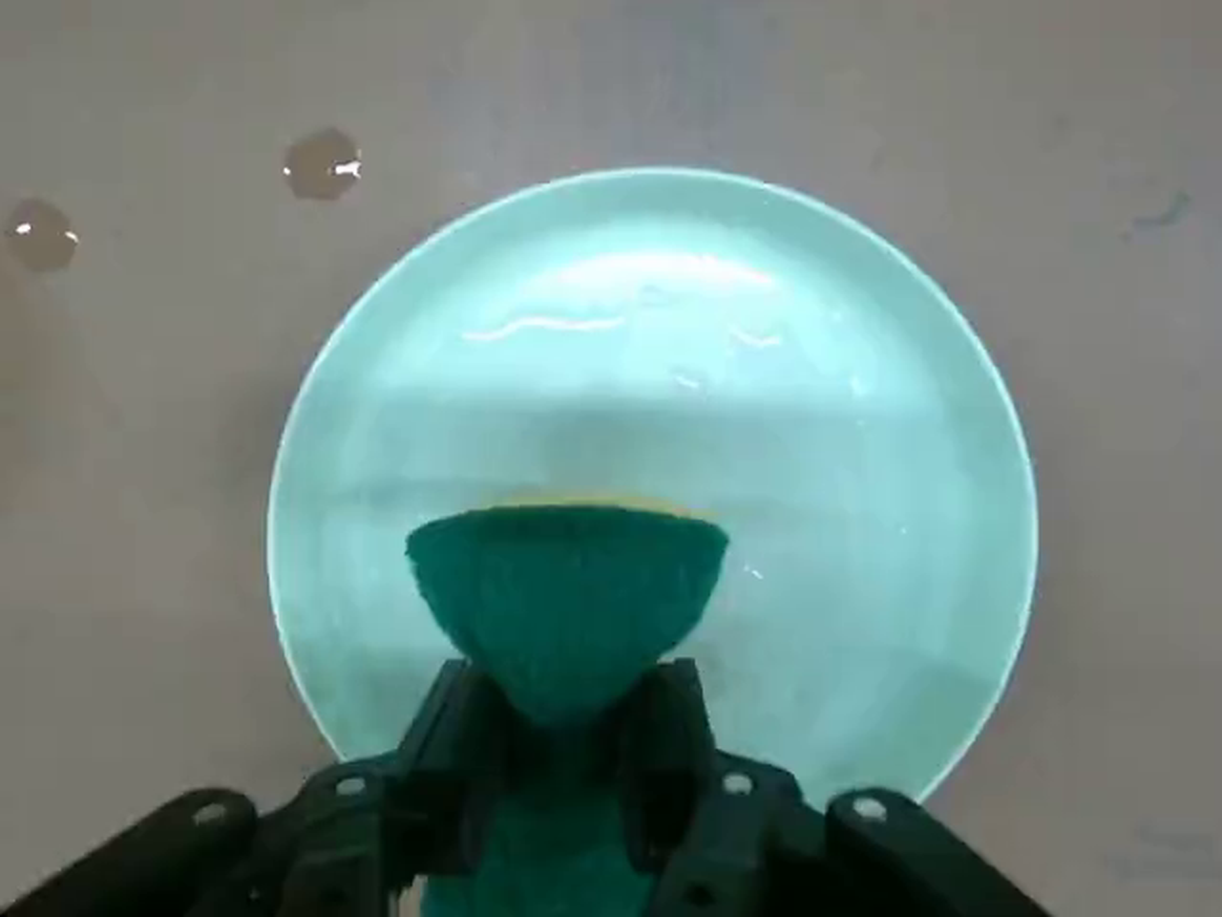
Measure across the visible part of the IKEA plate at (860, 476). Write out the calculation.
True size ≈ 17.6 cm
Edge pixels: (281, 440), (1033, 513)
Apparent size = √((1033 - 281)² + (513 - 440)²) = 756 px
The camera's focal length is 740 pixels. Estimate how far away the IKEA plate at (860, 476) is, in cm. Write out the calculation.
Distance = focal length · true size / apparent size = 740 · 17.6 / 756 = 17.2 cm
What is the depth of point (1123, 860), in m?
0.21
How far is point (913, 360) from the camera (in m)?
0.18
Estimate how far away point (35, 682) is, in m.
0.20
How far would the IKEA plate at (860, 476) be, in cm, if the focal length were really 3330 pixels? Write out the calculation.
Distance = focal length · true size / apparent size = 3330 · 17.6 / 756 = 77.5 cm
